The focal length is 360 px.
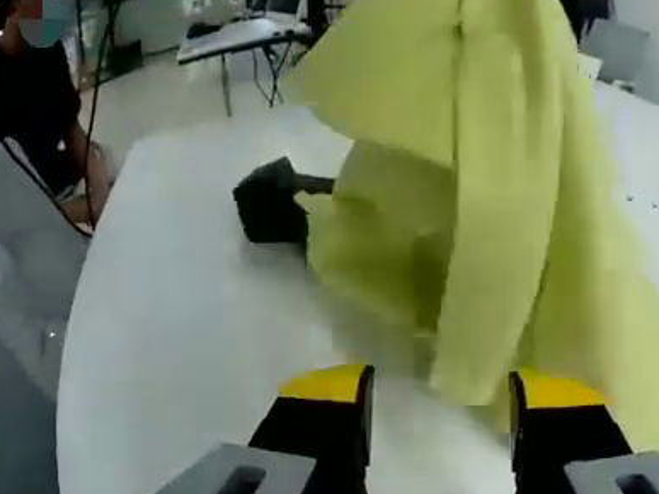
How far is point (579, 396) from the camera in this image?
0.241 ft

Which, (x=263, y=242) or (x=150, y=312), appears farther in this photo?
(x=263, y=242)

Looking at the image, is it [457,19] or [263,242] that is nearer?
[457,19]

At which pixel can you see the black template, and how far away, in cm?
[269, 201], 29.7 cm

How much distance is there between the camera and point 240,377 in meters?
0.219

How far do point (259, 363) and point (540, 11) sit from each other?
0.236 m

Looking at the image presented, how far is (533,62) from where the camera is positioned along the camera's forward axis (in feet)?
0.295

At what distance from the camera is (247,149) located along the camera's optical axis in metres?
0.483

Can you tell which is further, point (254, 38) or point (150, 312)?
point (254, 38)

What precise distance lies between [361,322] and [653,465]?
0.206 m

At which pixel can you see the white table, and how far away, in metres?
(174,358), 0.233 metres

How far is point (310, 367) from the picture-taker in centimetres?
22.0

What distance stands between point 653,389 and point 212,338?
277mm

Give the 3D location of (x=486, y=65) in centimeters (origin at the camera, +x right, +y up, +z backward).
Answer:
(4.7, 5.8, -9.6)

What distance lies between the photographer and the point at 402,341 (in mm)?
225

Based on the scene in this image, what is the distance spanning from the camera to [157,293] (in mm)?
283

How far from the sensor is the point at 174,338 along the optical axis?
24.7cm

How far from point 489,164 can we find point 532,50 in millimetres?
41

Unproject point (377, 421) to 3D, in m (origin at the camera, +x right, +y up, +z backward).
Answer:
(0.021, -0.098, -0.186)
